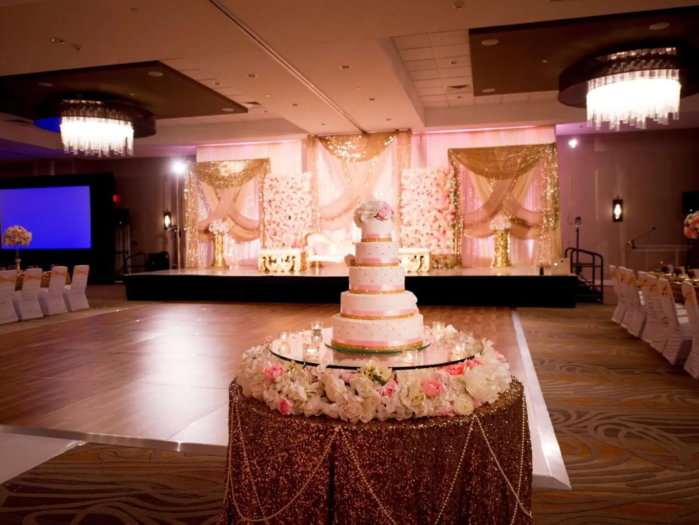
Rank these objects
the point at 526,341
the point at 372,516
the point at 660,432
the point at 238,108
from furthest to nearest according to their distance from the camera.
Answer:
the point at 238,108 > the point at 526,341 > the point at 660,432 > the point at 372,516

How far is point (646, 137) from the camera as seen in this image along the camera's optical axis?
12.4 m

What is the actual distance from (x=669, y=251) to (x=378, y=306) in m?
12.3

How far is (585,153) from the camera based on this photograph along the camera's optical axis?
12.8m

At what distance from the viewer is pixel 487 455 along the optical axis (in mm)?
1956

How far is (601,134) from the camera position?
12530 millimetres

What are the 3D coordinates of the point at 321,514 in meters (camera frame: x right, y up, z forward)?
(-0.10, -0.88, 1.91)

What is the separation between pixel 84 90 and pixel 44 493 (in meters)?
7.65

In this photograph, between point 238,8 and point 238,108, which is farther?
point 238,108

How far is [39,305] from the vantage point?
28.9 feet

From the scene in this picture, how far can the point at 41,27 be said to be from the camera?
18.3 feet

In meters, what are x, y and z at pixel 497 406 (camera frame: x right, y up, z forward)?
(0.56, -0.55, 2.05)

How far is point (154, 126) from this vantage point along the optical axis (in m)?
10.6

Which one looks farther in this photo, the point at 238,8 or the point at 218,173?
the point at 218,173

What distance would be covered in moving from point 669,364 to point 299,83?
5.99 meters

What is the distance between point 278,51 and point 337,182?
5988mm

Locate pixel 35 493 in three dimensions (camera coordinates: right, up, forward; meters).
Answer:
(-1.61, -1.18, 2.81)

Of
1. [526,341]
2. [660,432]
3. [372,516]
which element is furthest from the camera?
[526,341]

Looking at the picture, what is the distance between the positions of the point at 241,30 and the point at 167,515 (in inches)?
191

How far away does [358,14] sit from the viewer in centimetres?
531

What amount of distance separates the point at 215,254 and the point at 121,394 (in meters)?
9.03

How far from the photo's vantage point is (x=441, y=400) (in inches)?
76.6

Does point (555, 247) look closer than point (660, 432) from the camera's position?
No
